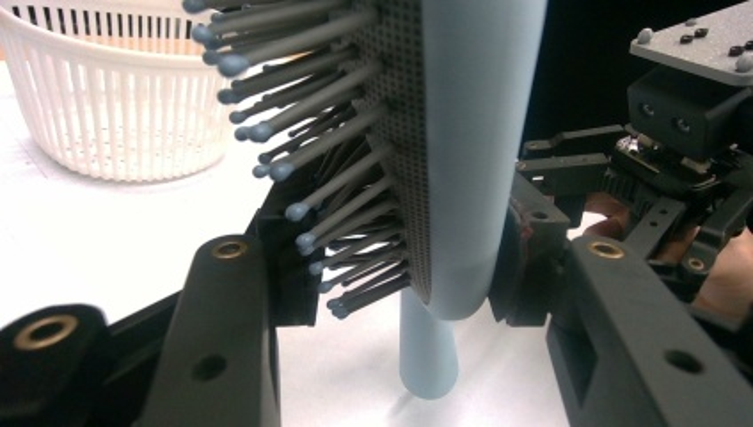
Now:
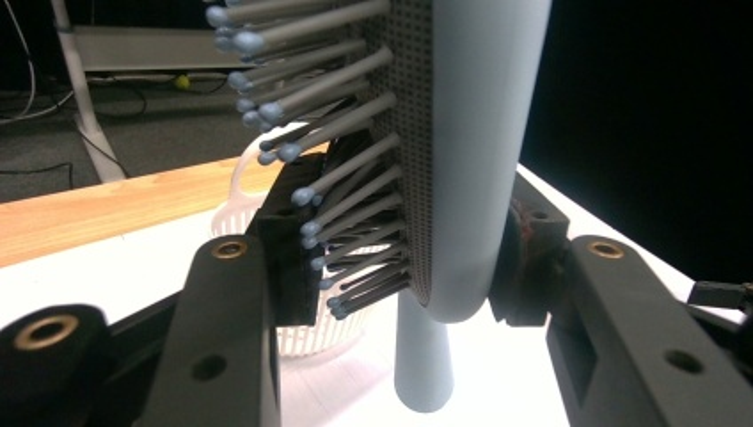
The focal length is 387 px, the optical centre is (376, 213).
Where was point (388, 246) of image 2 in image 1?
moved
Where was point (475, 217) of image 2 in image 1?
moved
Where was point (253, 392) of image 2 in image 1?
on the gripper
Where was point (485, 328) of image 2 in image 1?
hidden
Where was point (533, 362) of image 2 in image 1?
hidden
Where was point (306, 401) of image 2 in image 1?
[131, 219]
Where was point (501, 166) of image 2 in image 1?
moved
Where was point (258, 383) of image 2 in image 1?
on the gripper
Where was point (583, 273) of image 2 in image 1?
on the gripper
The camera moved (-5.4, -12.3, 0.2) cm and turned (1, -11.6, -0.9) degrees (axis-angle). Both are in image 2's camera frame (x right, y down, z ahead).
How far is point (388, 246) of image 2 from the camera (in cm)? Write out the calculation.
Same point in image 1: it moved, so can't triangulate
Estimated depth ≈ 9.2 cm
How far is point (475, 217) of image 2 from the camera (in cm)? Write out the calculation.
Same point in image 1: it moved, so can't triangulate
Estimated depth ≈ 7.6 cm
